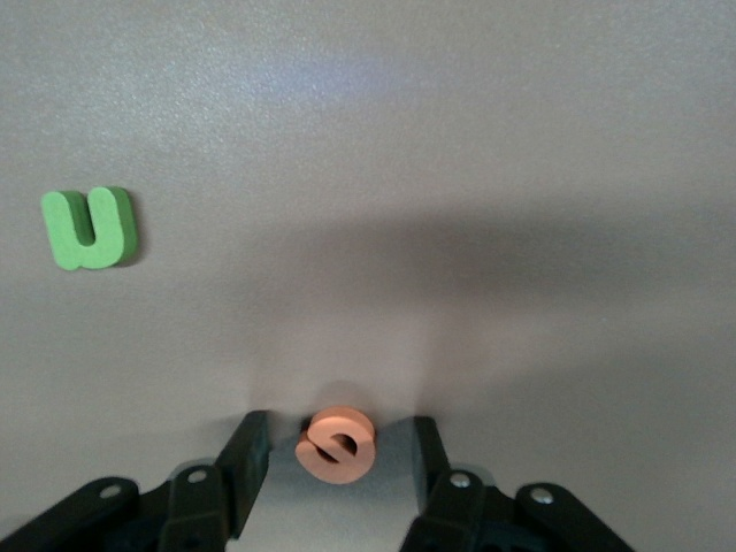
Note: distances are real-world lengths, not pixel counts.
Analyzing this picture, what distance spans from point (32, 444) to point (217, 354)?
8.0 cm

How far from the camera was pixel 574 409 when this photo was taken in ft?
0.493

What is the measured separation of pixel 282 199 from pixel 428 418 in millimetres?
87

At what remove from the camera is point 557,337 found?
0.145m

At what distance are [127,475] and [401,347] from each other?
0.369ft

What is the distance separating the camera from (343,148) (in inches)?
5.28

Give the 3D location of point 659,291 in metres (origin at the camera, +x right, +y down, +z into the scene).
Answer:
(0.092, 0.004, 0.140)

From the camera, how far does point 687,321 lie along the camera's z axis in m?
0.142

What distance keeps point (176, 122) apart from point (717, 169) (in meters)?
0.163

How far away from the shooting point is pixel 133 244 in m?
0.139

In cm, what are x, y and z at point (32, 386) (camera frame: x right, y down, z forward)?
(-11.9, 3.8, 15.5)

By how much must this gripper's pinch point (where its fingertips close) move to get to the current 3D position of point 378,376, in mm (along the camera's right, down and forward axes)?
(14, -26, -14)

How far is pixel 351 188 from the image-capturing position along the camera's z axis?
0.448 feet

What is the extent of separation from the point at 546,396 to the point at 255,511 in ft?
0.371

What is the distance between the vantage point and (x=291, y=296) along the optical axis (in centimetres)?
14.5

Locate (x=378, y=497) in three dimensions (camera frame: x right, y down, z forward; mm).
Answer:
(3, 80, 161)

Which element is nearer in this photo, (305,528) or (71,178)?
(71,178)

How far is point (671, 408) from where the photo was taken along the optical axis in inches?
5.87

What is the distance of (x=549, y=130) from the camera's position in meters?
0.131

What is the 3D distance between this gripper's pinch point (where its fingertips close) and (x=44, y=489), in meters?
0.112

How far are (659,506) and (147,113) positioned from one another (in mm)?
217

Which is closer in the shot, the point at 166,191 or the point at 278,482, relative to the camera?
the point at 166,191

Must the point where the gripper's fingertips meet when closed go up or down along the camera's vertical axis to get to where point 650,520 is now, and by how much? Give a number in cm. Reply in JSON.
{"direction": "down", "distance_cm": 2.8}

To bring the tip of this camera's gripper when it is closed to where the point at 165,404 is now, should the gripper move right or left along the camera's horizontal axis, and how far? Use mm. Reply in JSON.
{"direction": "left", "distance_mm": 61}
